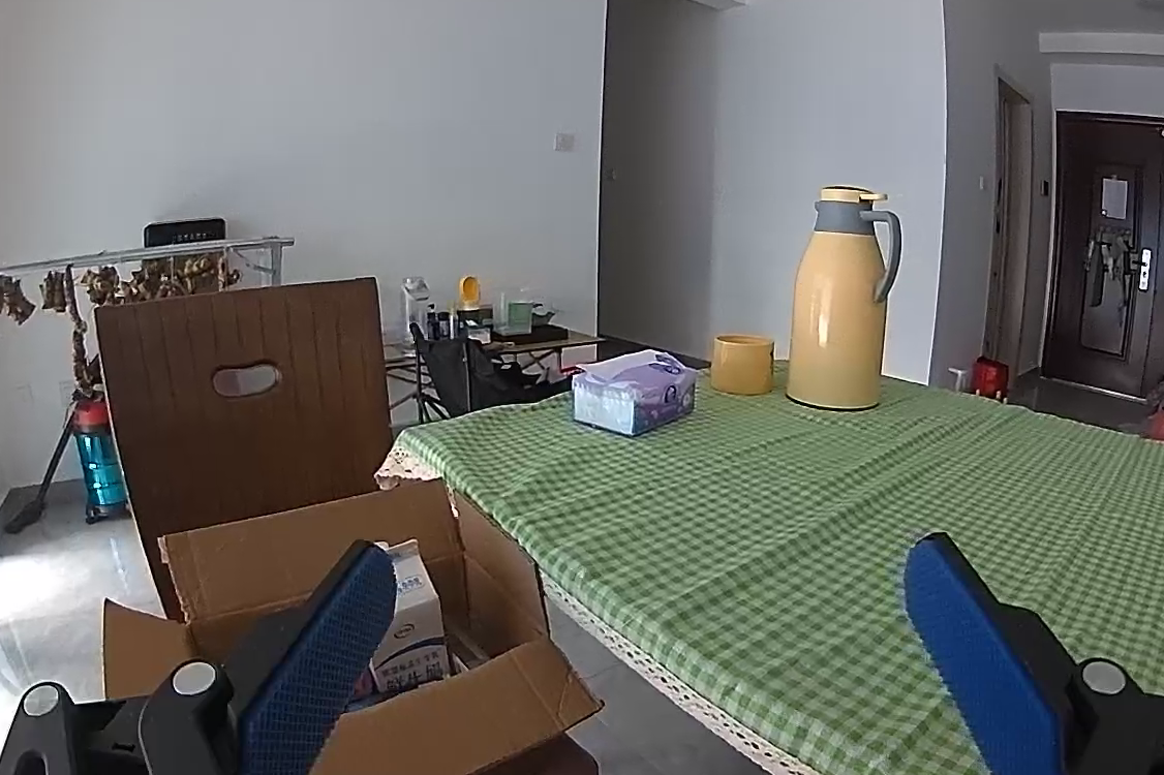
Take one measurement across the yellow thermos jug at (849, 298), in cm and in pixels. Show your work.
Physical span ≈ 13.2 cm
Edges: (794, 290), (885, 304)
Span in the image = √((885 - 794)² + (304 - 290)²) = 92 px
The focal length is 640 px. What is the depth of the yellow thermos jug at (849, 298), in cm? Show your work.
Depth = focal length × physical span / span in the image = 640 × 13.2 / 92 = 91.8 cm
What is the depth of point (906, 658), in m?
0.345
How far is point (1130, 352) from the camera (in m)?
3.864
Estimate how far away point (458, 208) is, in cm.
271.2
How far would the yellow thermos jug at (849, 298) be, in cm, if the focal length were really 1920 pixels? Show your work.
Depth = focal length × physical span / span in the image = 1920 × 13.2 / 92 = 275.5 cm
